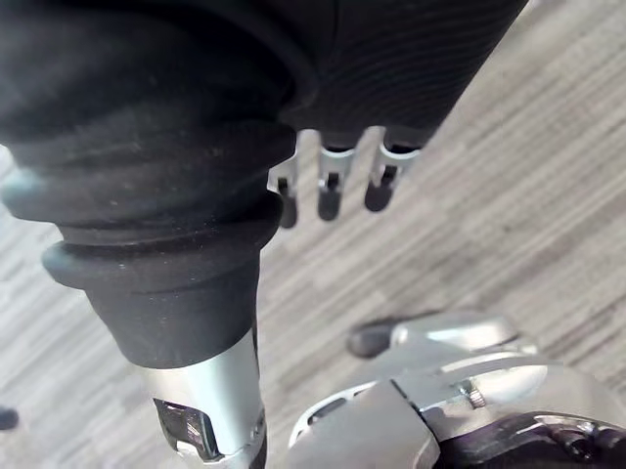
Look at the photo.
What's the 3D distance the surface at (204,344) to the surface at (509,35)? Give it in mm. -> 713 millimetres
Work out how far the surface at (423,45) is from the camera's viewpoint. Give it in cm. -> 7.5 centimetres
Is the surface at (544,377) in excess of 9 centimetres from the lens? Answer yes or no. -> yes
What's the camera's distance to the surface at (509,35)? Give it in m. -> 0.519 metres
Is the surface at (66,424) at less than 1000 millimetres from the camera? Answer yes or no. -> yes
